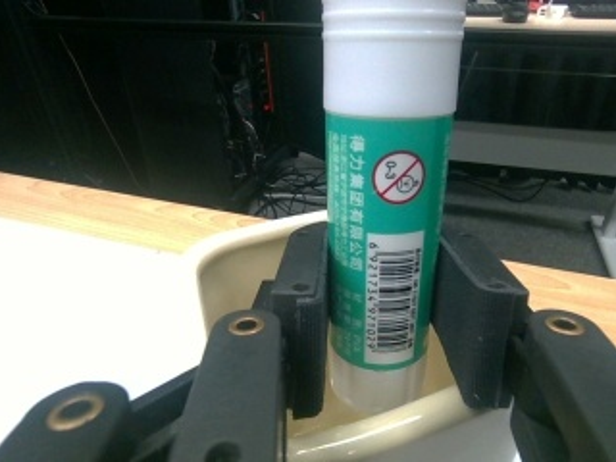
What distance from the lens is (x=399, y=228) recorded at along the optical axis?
0.258ft

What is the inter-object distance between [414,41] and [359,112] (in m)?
0.01

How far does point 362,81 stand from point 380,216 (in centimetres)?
2.4

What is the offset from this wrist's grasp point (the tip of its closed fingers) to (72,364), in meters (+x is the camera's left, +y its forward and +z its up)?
(0.141, 0.119, -0.065)

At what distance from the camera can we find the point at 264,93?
1825mm

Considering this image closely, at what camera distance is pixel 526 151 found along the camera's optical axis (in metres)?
1.40

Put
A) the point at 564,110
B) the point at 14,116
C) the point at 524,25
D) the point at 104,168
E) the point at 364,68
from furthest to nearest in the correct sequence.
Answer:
the point at 564,110 → the point at 104,168 → the point at 14,116 → the point at 524,25 → the point at 364,68

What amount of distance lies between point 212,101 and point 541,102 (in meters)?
1.30

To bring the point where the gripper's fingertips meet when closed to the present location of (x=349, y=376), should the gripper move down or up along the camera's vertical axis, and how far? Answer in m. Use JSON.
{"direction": "down", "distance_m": 0.027}

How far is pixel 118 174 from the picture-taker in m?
1.31

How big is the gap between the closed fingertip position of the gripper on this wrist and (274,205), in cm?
160.0

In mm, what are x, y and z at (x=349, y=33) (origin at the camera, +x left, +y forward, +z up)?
(-7, 68, 33)

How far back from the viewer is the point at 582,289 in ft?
0.93

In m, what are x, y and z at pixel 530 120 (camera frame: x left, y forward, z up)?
(-0.940, 1.702, 0.468)

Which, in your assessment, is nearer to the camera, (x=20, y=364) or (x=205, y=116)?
(x=20, y=364)

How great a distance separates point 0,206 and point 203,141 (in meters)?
1.01

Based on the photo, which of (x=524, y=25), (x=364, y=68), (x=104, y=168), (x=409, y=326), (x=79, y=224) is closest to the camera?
(x=364, y=68)

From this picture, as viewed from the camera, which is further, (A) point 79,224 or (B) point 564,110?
(B) point 564,110

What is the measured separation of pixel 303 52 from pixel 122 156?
82.0cm

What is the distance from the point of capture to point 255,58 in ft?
5.76

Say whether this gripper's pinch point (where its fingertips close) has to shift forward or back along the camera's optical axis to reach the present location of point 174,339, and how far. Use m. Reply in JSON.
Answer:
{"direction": "forward", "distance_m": 0.130}

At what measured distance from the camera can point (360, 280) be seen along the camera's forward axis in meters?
0.09

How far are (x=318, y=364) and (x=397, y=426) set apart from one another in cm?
1.9

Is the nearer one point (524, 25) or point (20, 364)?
point (20, 364)

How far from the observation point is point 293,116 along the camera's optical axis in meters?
1.86

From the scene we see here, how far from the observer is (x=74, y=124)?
119.8 cm

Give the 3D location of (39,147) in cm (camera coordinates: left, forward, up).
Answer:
(75.3, 122.1, 23.6)
